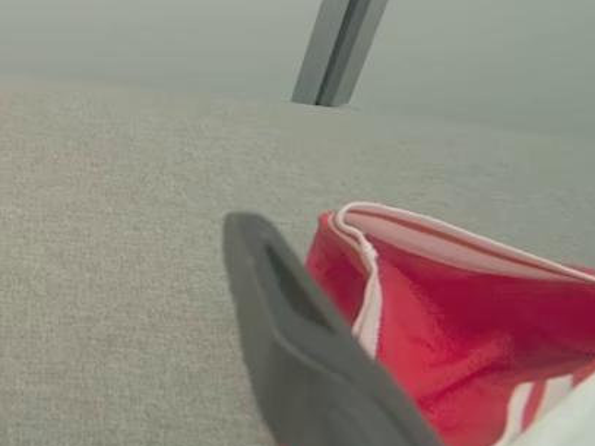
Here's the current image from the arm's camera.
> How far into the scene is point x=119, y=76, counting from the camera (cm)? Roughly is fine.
75 centimetres
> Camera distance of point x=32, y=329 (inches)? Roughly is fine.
10 inches
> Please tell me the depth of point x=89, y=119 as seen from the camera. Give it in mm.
402 millimetres
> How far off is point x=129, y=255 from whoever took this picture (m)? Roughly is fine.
0.30 metres
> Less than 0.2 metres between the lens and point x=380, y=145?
No
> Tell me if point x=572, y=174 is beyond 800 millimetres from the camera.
No
